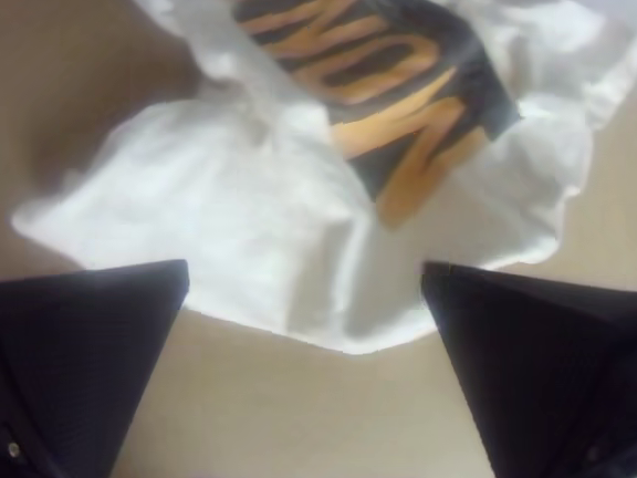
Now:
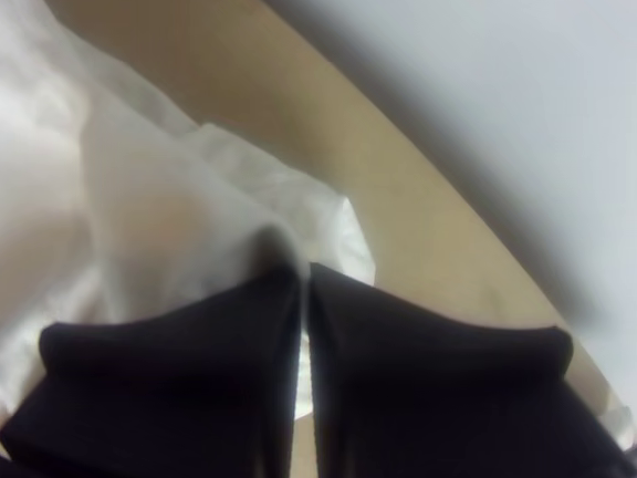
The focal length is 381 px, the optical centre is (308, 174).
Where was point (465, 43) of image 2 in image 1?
out of view
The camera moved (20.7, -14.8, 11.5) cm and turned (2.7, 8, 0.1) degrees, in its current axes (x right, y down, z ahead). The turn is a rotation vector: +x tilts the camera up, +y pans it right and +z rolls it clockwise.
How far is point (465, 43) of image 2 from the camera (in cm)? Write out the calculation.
In image 1: out of view, so can't triangulate
Estimated depth ≈ 30.7 cm
